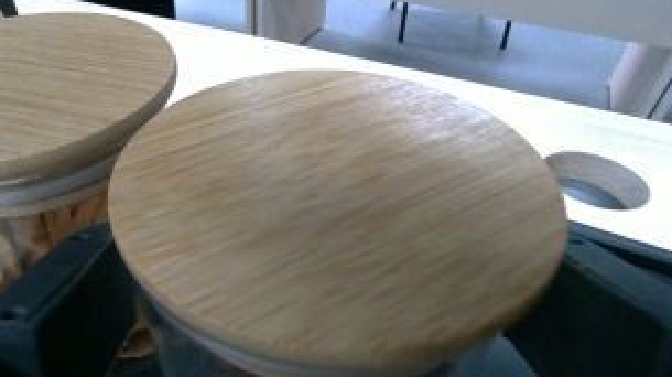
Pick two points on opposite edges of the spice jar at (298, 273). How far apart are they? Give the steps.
Actual size ≈ 5.0 cm
Opposite edges: (133, 273), (551, 273)
Size in pixels = 551 − 133 = 418 px
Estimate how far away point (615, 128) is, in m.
0.30
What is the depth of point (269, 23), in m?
1.71
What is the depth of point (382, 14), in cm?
234.7
